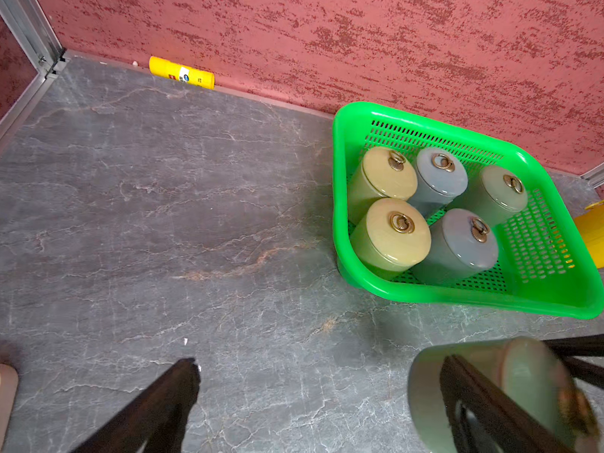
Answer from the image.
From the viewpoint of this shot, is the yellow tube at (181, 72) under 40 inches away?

yes

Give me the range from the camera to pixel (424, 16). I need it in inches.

14.3 inches

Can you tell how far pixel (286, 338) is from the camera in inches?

11.5 inches

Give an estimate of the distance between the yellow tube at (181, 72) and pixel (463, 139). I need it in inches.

18.6 inches

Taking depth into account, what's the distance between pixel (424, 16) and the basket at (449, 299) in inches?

15.0 inches

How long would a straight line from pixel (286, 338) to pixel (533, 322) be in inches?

15.4 inches

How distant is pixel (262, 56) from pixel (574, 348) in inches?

19.7 inches

